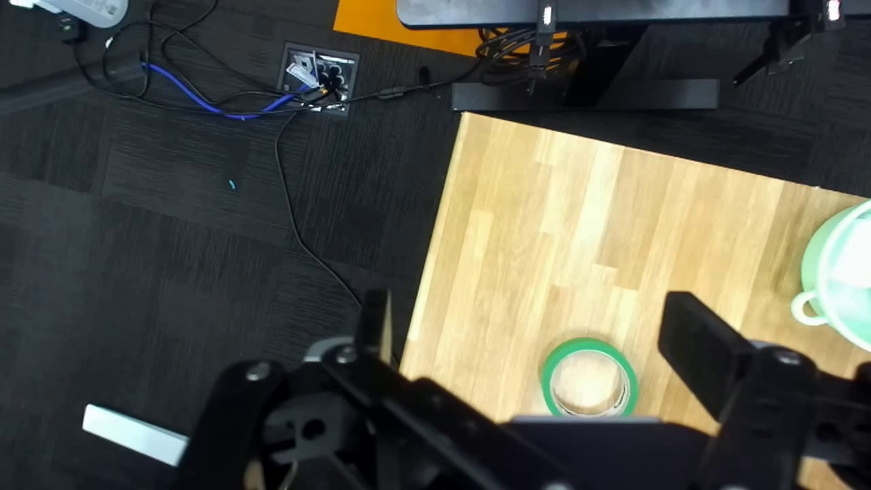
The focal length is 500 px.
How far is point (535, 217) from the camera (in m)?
0.569
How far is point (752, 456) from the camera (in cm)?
7.6
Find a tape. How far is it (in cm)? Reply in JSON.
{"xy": [576, 346], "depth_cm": 54.0}
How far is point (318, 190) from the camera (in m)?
1.407
